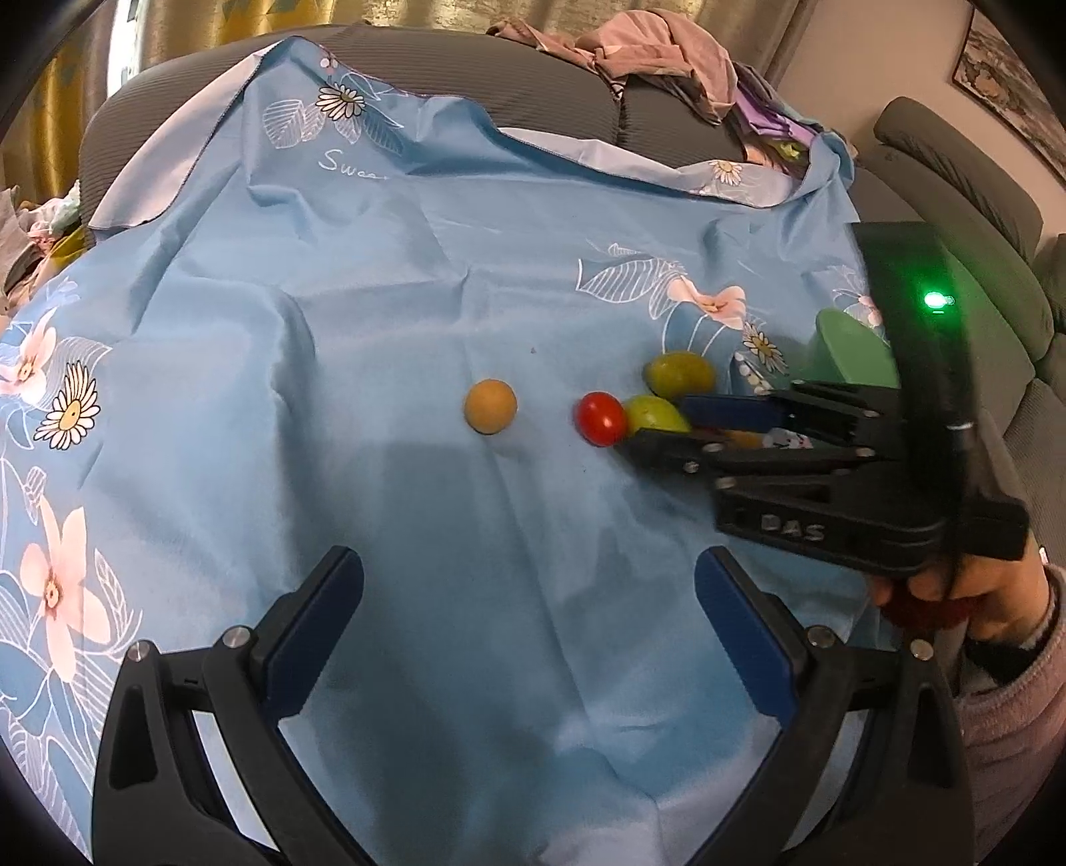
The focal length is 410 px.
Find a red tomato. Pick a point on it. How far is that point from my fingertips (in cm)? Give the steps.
Where the fingertips would meet: at (533, 541), depth ≈ 13.1 cm
Red tomato: at (599, 418), depth ≈ 20.7 cm
Ahead = object depth − fingertip depth = 20.7 − 13.1 = 7.6 cm
Right of the fingertips ≈ 3.4 cm
Down from the fingertips ≈ -4.3 cm
Total distance = √(ahead² + right² + down²) = √(7.6² + 3.4² + (-4.3)²) = 9.4 cm
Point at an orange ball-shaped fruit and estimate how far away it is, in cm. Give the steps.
Pixel: (491, 406)
Edges: (470, 426), (509, 386)
Apparent size = √((509 − 470)² + (426 − 386)²) = 56 px
Physical size ≈ 2.7 cm
Distance = focal length × physical size / apparent size = 410 × 2.7 / 56 = 19.8 cm
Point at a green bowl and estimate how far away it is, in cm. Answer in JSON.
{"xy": [845, 353], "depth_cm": 30.3}
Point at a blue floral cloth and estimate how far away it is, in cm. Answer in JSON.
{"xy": [399, 280], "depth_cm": 21.3}
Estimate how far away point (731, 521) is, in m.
0.12
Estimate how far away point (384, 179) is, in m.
0.36
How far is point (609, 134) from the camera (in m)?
0.47
